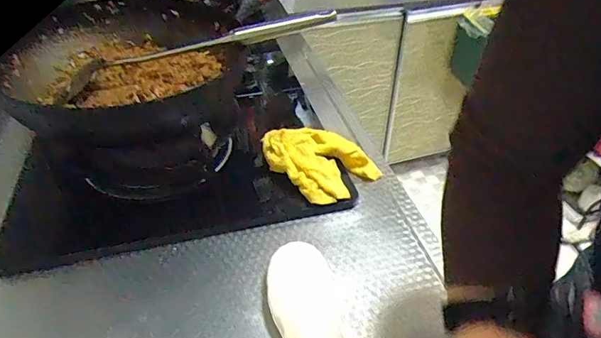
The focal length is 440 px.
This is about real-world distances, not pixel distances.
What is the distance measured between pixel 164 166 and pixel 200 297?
18.1cm

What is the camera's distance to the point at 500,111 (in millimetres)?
321

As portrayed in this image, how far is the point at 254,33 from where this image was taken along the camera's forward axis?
0.53m

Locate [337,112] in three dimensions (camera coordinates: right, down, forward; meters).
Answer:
(0.126, -0.195, 1.500)

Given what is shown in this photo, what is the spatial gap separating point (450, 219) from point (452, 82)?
4.279 ft

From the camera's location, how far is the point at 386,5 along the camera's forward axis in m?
1.24

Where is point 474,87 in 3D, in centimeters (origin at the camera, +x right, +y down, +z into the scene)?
(12.9, -6.0, 32.3)

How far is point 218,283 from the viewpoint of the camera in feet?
1.54

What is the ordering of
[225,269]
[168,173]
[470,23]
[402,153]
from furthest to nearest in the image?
[402,153] → [470,23] → [168,173] → [225,269]

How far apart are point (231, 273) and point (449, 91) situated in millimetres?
1302

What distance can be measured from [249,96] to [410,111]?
0.92 m

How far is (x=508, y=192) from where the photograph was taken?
0.34 metres

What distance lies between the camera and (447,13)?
4.364ft

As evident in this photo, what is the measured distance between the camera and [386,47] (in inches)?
52.27

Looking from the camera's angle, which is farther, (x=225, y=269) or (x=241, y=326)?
(x=225, y=269)

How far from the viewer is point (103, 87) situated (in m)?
0.55

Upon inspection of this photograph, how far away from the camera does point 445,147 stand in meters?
1.68

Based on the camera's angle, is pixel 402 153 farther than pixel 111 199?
Yes

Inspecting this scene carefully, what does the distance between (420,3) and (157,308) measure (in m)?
1.15

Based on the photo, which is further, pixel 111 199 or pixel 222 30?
pixel 222 30

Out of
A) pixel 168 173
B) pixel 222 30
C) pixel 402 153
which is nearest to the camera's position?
pixel 168 173

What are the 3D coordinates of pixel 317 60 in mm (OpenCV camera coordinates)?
(49, -318, 1278)

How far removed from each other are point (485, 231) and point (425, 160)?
138.1 centimetres
